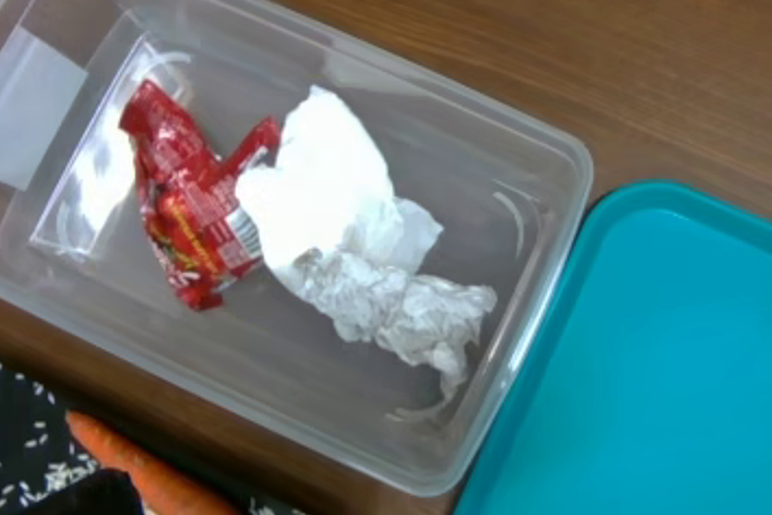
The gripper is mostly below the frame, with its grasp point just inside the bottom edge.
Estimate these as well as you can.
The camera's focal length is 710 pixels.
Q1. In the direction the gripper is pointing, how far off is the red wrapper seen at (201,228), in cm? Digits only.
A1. 30.3

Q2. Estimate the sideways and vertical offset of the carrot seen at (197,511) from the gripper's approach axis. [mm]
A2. left 161, then down 230

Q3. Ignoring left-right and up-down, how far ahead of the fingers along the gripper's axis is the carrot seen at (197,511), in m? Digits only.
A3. 0.223

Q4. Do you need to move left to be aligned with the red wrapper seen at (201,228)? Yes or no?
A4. Yes.

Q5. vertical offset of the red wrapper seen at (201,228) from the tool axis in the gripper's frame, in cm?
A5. down 9.1

